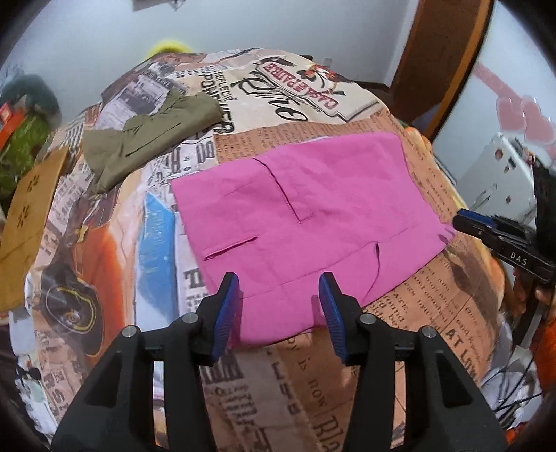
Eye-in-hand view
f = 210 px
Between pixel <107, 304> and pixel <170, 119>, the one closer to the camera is pixel <107, 304>.
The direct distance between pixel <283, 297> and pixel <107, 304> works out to 0.215 meters.
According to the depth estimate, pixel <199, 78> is 0.465 meters from the camera.
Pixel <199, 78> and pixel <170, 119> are 0.246 meters apart.
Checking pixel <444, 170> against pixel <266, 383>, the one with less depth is pixel <266, 383>.
